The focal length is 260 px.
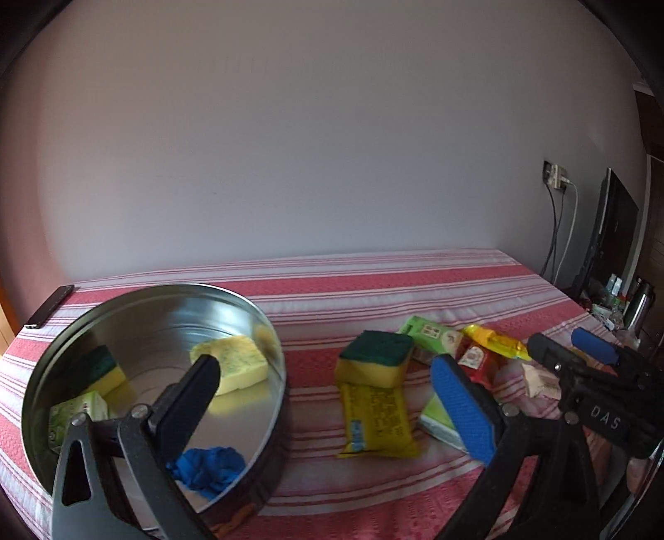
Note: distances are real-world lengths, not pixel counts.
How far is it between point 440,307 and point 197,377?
327 mm

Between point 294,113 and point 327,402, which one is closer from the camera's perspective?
point 327,402

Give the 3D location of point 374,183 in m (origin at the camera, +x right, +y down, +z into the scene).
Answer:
(0.095, -0.190, 0.449)

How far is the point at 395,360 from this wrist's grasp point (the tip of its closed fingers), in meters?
0.079

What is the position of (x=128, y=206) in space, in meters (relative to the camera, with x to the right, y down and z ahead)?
(-0.383, -0.151, 0.369)

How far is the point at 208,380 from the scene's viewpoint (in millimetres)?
93

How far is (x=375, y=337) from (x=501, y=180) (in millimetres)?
571

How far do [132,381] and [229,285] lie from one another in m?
0.221

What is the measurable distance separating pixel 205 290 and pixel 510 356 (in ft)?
1.055

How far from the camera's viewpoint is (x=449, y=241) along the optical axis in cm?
54.0

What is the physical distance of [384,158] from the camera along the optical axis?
0.427 metres

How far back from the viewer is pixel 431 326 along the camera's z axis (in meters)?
0.256

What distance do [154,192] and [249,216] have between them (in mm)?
197

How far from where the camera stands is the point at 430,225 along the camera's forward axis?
513 millimetres

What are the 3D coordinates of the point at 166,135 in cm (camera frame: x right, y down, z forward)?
(-28.1, -26.4, 32.9)

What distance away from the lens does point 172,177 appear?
370 millimetres

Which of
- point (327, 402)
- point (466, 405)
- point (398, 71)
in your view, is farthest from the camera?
point (398, 71)

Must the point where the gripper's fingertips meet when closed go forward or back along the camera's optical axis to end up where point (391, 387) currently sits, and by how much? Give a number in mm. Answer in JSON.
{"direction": "forward", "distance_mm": 56}

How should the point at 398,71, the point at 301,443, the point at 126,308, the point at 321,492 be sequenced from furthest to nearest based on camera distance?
1. the point at 398,71
2. the point at 126,308
3. the point at 301,443
4. the point at 321,492

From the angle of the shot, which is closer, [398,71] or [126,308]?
[126,308]

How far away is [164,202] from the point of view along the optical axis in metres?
0.388

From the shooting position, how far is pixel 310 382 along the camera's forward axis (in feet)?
0.733

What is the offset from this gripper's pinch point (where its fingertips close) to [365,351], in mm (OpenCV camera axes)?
(34, 20, 67)

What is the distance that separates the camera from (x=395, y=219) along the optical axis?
492mm

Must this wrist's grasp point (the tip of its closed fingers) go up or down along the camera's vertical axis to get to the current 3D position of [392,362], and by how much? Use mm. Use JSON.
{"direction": "down", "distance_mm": 24}

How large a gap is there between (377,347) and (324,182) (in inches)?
13.07

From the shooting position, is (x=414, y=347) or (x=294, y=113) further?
(x=294, y=113)
